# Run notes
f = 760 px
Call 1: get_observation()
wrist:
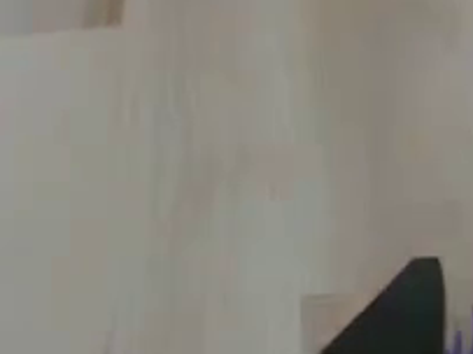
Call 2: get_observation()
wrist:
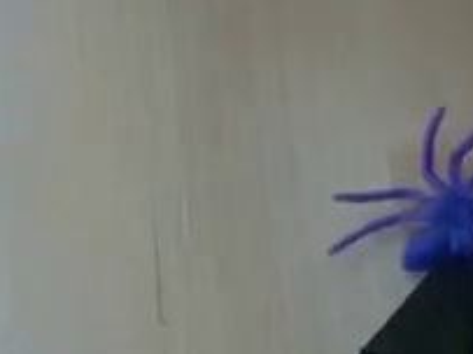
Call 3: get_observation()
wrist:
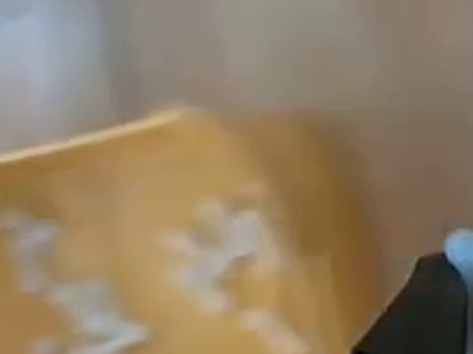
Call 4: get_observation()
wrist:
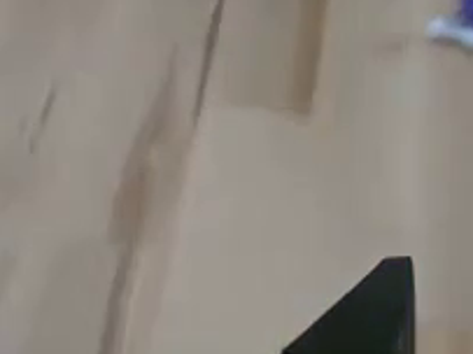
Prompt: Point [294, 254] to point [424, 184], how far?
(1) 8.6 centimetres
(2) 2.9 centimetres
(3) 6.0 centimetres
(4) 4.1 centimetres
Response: 3

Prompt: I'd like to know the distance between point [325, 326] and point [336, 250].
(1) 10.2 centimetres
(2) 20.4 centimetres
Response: 2

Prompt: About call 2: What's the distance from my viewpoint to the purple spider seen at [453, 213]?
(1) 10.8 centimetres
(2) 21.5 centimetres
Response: 1

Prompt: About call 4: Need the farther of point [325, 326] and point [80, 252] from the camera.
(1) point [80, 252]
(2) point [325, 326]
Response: 1

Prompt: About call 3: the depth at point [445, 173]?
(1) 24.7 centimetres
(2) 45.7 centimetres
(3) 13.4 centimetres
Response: 1

